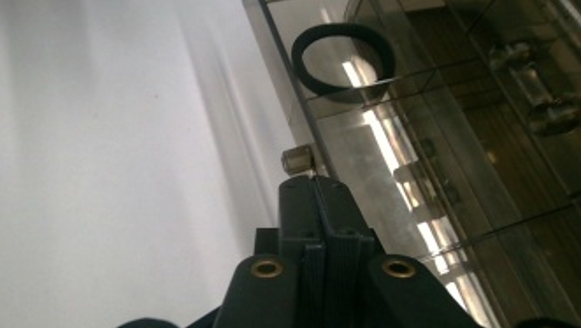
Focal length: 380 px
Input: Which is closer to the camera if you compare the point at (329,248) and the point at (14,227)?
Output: The point at (329,248)
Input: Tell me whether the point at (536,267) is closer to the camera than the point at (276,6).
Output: Yes
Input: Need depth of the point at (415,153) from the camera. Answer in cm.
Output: 20 cm
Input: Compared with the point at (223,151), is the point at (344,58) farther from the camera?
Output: Yes
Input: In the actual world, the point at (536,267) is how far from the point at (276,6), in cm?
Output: 20 cm
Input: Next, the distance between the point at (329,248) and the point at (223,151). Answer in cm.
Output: 13 cm
